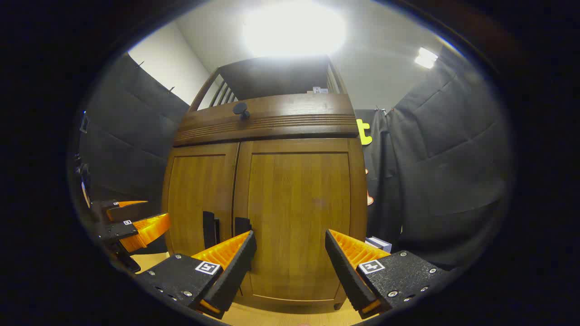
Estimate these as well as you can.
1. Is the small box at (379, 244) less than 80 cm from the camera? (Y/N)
Y.
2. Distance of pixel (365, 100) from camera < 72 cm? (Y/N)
N.
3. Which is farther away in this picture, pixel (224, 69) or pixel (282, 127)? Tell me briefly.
Between pixel (224, 69) and pixel (282, 127), the object deeper in the scene is pixel (224, 69).
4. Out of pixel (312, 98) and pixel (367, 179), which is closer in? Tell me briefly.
Looking at pixel (312, 98) and pixel (367, 179), what sits nearer the lens is pixel (312, 98).
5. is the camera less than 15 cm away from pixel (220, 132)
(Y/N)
N.
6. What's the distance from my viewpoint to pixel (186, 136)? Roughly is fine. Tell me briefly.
The range from the camera to pixel (186, 136) is 34 cm.
